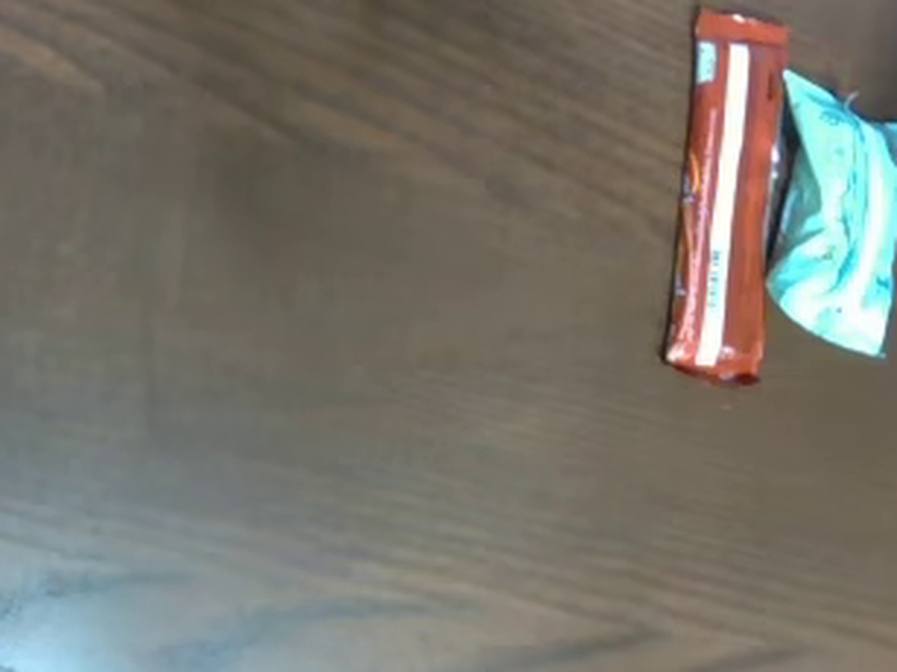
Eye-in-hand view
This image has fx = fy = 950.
**Is the orange snack packet at (740,45) too wide to fit between gripper fingers that open to 2 centimeters? Write 1 for yes and 0 for no.**
1

**For the pale green packet at (845,200) to reach the location of the orange snack packet at (740,45), what distances along the camera's left/right, up/down and forward/back are needed? (Unit: centimetres)**
Left: 5.0 centimeters / up: 7.5 centimeters / forward: 0.1 centimeters.

